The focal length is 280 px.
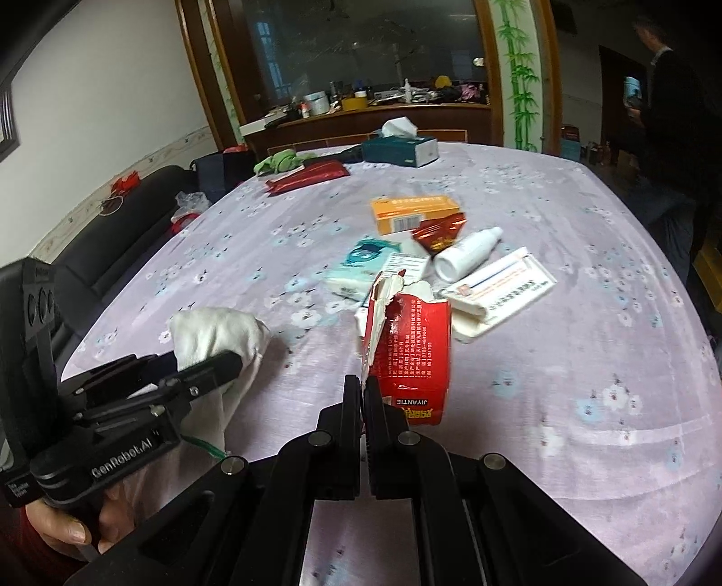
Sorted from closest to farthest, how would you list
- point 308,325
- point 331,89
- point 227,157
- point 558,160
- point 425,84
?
point 308,325, point 558,160, point 425,84, point 331,89, point 227,157

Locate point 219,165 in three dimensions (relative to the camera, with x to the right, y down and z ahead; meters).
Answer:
(-0.668, -0.718, 1.109)

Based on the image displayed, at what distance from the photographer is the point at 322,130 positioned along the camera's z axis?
1.028 meters

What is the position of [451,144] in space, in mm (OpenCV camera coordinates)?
(246, -427, 587)

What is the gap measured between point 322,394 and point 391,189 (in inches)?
14.09

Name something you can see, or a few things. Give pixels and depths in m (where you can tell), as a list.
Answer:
- red box (413,350): 0.138 m
- lilac flowered tablecloth (563,217): 0.296 m
- white wall (113,90)
- dark sofa (130,225): 0.920 m

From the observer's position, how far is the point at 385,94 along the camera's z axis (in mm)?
896

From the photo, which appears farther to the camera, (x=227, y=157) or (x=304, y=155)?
(x=227, y=157)

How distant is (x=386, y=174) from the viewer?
47.9 cm

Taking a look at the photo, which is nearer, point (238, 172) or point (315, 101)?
point (315, 101)

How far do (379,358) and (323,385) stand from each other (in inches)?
2.80

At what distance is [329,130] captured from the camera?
3.336 feet

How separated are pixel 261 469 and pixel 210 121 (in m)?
1.799

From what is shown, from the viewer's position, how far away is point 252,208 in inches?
19.00

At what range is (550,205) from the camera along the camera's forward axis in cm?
32.4

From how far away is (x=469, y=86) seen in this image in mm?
751

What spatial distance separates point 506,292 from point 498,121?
1.018m

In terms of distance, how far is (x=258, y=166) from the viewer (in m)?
0.608
